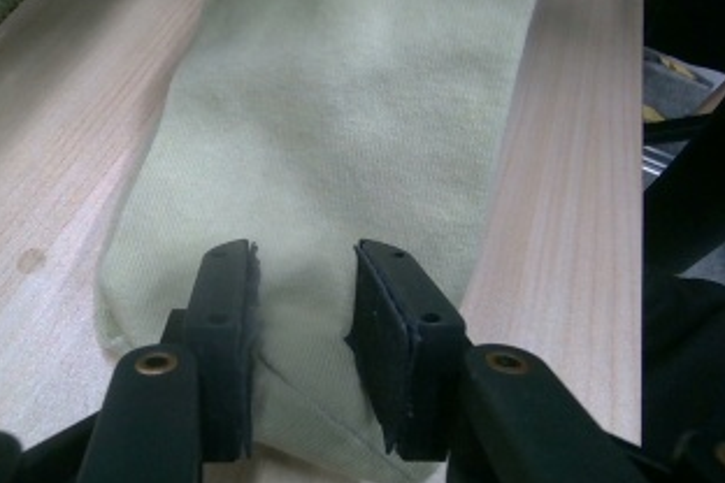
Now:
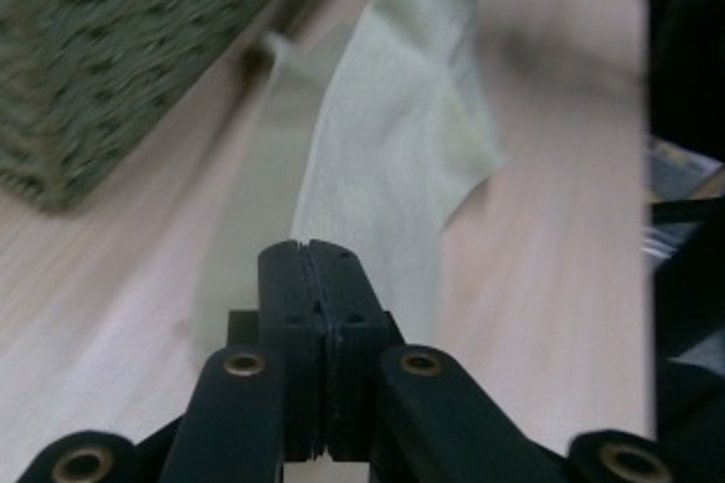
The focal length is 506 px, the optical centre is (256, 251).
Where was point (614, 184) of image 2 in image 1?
[604, 66]
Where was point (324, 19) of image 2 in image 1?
out of view
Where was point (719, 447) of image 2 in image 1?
[722, 369]
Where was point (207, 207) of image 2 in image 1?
[76, 110]
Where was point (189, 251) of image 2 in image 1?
[47, 165]
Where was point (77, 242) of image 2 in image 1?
out of view
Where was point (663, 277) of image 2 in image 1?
[663, 188]
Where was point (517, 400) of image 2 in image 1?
[473, 328]
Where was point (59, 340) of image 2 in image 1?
out of view
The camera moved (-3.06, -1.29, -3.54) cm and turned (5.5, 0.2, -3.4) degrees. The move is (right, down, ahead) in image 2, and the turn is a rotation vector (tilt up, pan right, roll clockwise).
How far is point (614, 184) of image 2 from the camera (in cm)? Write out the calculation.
Same point in image 1: (604, 66)
Lens distortion: small
With the camera's turn undone = (604, 66) rotated by (-5.5, -0.2, 3.4) degrees = (600, 140)
Parallax in y = 140 - 184 = -44 px
Pixels from centre = 140 - 251 = -111 px
Depth = (focal length * move down - pixels from centre * move ahead) / parallax = (506 * (-1.29) - (-111) * (-3.54)) / (-44) = (-652.74 - 392.94) / (-44) = -1045.68 / (-44) = 23.8 cm
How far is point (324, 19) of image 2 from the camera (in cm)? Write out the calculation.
Same point in image 1: out of view, so can't triangulate
Depth by eye: about 24.9 cm
